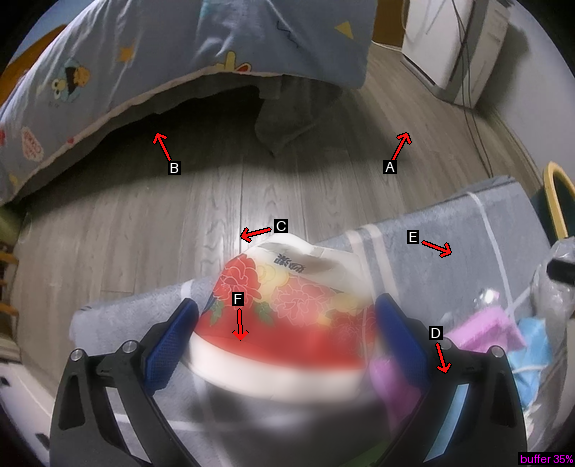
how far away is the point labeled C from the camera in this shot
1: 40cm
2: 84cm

1

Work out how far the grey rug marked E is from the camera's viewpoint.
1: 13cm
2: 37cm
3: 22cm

1

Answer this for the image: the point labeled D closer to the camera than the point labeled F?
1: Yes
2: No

1

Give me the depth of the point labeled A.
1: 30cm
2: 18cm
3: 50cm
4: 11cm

3

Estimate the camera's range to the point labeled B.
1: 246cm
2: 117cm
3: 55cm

3

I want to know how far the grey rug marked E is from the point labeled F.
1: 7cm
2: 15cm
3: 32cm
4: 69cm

2

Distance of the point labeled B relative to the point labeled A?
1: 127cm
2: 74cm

2

